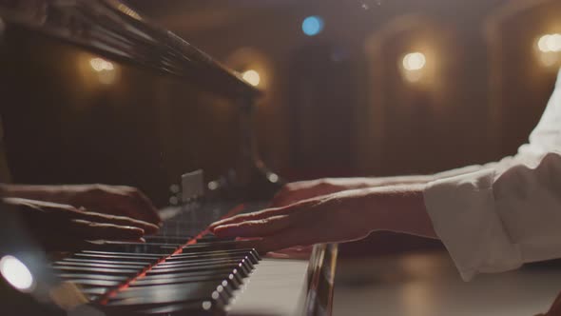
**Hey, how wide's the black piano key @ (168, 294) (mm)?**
12 millimeters

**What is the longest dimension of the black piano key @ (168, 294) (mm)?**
85 millimeters

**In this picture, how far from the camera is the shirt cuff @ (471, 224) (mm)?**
778 millimeters

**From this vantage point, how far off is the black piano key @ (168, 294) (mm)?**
592 millimeters

